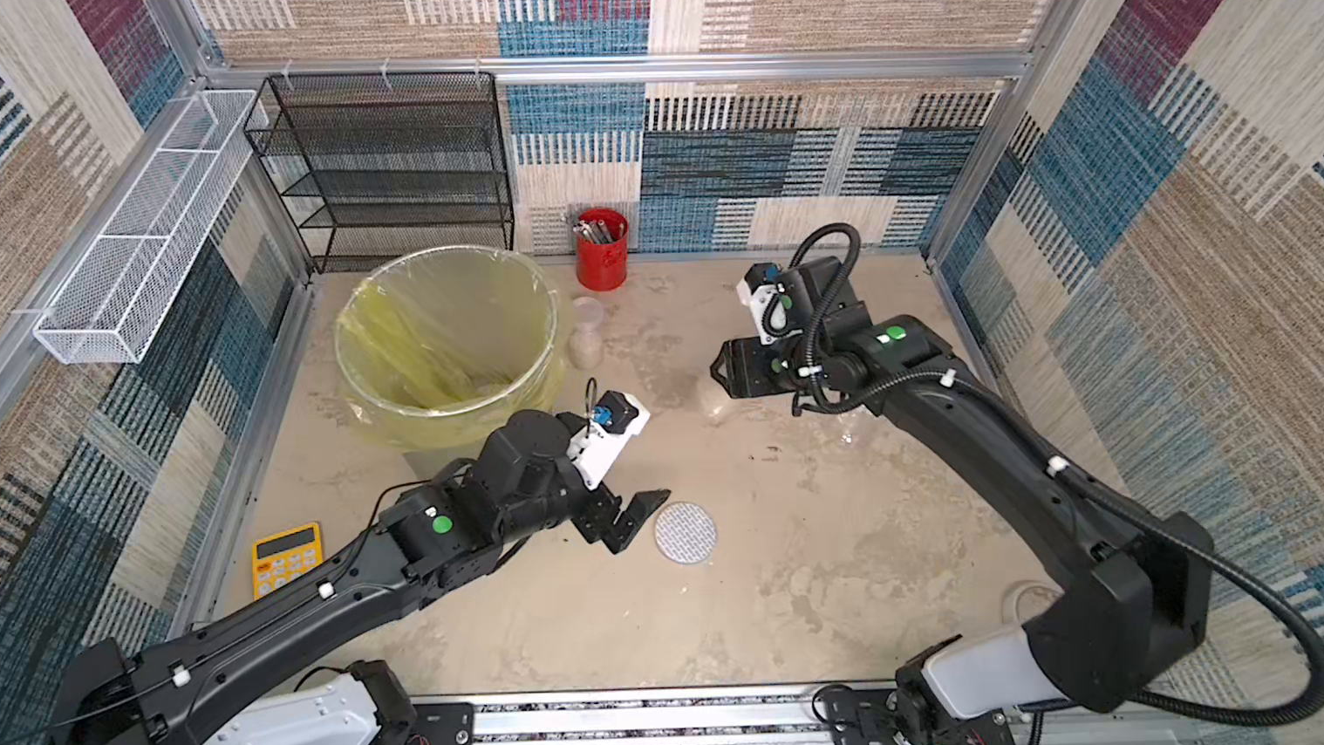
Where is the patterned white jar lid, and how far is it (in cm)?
(685, 532), 89.3 cm
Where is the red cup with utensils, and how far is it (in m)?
(601, 234), 1.058 m
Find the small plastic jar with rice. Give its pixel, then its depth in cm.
(586, 343), 104.1 cm
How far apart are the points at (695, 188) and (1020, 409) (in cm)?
63.0
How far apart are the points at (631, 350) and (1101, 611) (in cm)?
74.6
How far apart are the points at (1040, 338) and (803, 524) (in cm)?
46.5
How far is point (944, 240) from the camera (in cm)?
122.2
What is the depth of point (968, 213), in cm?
116.7
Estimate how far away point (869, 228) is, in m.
1.236
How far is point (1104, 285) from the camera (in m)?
0.862
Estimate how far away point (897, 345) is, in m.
0.562
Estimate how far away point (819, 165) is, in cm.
113.3
